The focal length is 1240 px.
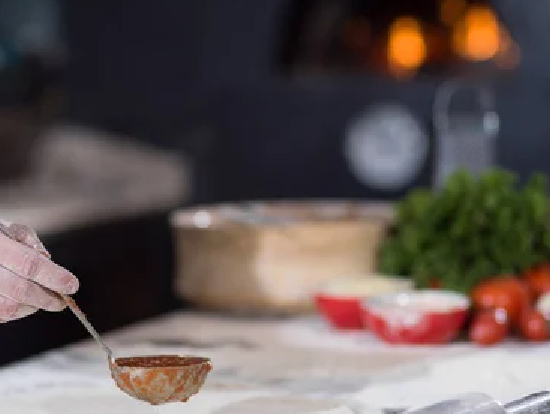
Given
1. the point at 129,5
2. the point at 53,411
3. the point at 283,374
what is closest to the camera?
the point at 53,411

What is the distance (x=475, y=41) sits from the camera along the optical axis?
4.54 m

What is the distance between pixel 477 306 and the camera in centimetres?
195

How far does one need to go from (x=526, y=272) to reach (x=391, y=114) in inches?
97.5

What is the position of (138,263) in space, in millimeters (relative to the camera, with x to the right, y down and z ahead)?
(-430, 177, 3902)

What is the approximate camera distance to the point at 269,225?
2.06 m

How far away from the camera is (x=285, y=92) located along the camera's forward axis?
4616mm

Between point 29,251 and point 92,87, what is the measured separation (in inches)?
150

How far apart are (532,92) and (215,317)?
2418mm

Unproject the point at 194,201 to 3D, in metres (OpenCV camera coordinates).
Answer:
(-0.31, -0.02, 4.74)

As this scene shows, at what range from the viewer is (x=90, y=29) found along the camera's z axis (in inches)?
194

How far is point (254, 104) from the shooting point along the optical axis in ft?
15.3

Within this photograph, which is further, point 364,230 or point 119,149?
point 119,149

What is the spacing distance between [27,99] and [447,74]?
176 cm

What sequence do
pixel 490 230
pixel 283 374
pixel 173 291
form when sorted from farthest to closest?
pixel 173 291 → pixel 490 230 → pixel 283 374

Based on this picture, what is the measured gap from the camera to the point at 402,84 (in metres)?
4.41

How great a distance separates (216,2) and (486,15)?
3.29 feet

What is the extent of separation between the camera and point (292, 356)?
5.87 feet

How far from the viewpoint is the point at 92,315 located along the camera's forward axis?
3689mm

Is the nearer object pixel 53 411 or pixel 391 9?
pixel 53 411

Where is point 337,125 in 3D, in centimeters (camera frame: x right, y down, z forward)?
(23, -30, 453)

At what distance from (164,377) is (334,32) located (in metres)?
3.53

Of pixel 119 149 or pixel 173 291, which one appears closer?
pixel 173 291
